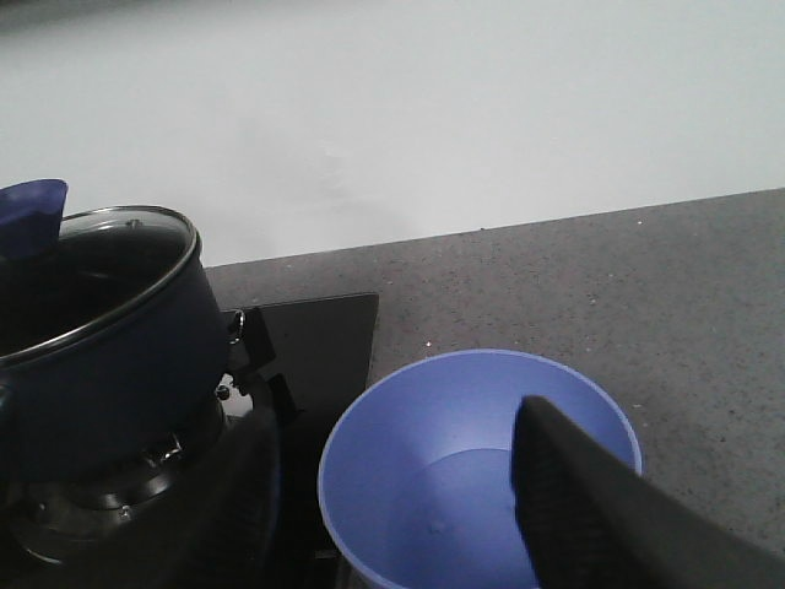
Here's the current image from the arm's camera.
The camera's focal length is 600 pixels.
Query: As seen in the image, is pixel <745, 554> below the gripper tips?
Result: Yes
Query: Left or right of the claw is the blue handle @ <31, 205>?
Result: Left
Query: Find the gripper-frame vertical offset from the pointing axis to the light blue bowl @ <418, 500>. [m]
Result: 0.167 m down
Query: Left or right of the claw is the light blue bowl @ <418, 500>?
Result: Right
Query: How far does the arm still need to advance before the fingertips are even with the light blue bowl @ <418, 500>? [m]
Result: 0.180 m
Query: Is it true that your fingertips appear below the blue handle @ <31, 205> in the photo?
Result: Yes
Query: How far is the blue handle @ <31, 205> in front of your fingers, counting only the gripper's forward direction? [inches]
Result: 9.2 in
